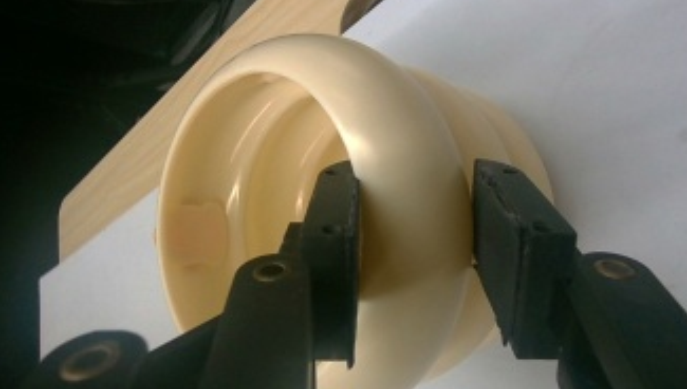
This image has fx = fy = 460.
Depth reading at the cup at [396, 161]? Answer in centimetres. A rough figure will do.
Its depth is about 9 cm.
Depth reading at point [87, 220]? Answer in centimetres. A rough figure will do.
Its depth is about 56 cm.
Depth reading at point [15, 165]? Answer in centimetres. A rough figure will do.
Its depth is about 114 cm.
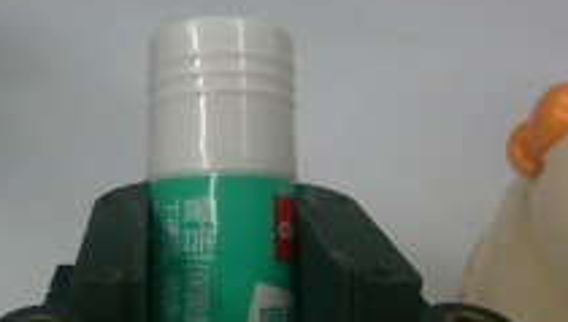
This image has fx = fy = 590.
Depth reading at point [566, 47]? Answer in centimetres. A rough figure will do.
Its depth is about 27 cm.
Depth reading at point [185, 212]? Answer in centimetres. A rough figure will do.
Its depth is about 8 cm.
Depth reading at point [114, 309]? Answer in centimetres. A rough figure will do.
Its depth is about 6 cm.
